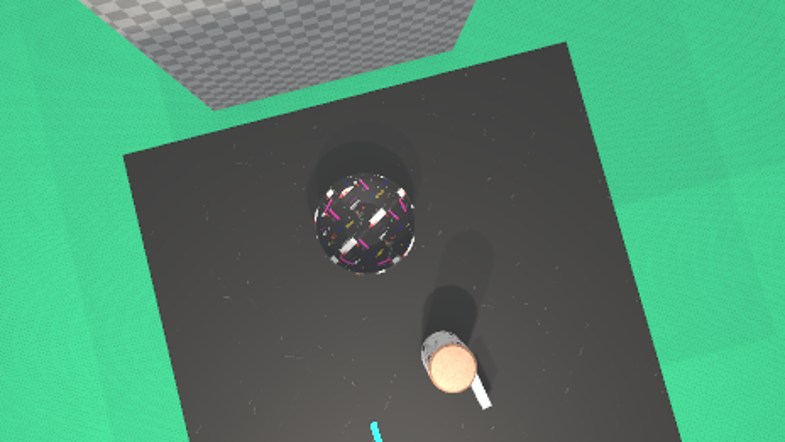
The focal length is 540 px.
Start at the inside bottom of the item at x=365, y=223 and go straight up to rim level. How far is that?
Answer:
5 centimetres.
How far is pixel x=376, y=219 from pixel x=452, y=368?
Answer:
27 centimetres.
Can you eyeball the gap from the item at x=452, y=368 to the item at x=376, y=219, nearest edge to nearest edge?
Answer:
13 centimetres.
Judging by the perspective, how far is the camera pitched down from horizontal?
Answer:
87 deg.
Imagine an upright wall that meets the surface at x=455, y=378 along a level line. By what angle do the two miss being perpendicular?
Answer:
0 deg.
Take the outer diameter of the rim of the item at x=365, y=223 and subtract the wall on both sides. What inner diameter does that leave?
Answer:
16 centimetres.
